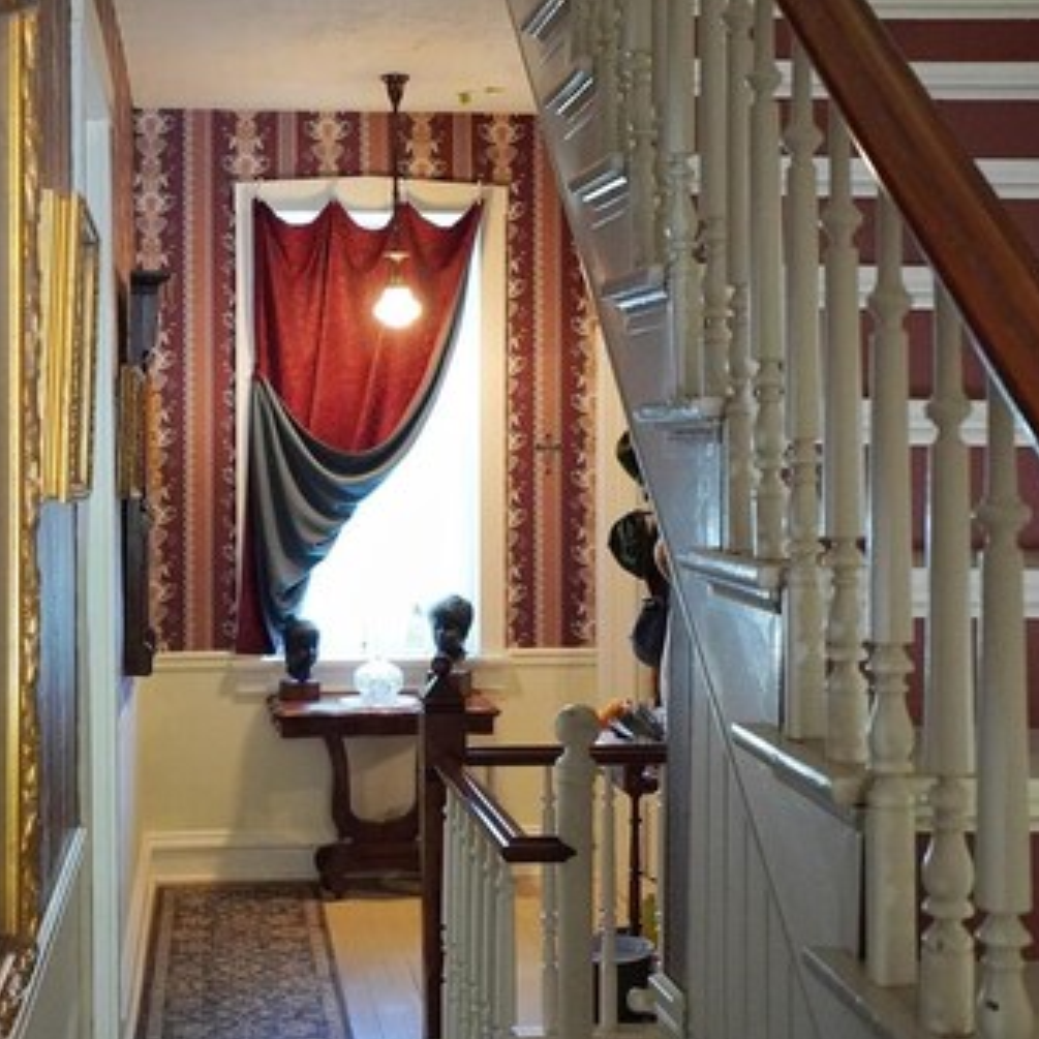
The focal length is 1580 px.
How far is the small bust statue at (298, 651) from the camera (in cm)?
602.1
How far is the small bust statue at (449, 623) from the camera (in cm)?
596.1
